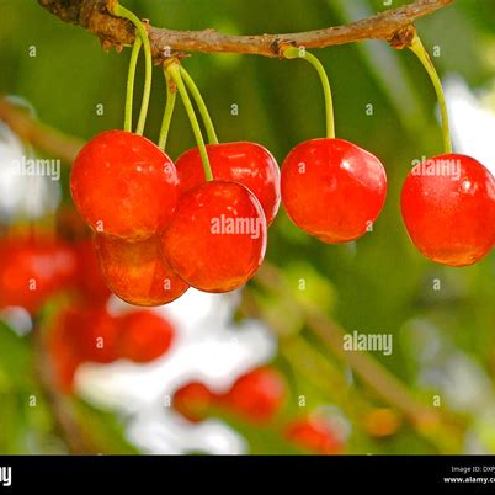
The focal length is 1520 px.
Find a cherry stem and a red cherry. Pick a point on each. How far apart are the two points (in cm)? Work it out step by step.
Cherry stem: at (437, 88), depth: about 30.8 cm
Red cherry: at (452, 209), depth: about 29.4 cm
Offset across the image: about 2.5 cm
Depth offset = 30.8 - 29.4 = 1.4 cm
Total distance = sqrt(offset across the image^2 + depth offset^2) = sqrt(2.5^2 + 1.4^2) = 2.9 cm
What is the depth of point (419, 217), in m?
0.30
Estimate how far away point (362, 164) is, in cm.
29.9
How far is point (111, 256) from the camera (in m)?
0.29
